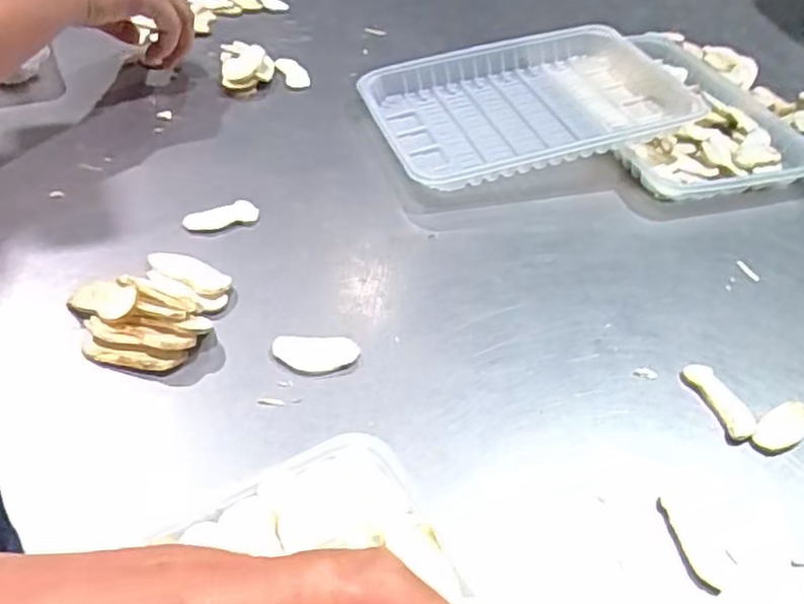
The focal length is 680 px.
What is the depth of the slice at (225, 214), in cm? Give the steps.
Opposite edges: (182, 225), (259, 209)
True size: about 5.2 cm
Apparent size = sqrt((259 - 182)^2 + (225 - 209)^2) = 79 px
Distance from the camera = focal length * true size / apparent size = 680 * 5.2 / 79 = 44.8 cm
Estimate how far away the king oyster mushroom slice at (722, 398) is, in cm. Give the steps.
Opposite edges: (690, 364), (750, 438)
True size: about 5.2 cm
Apparent size = sqrt((750 - 690)^2 + (438 - 364)^2) = 95 px
Distance from the camera = focal length * true size / apparent size = 680 * 5.2 / 95 = 37.2 cm
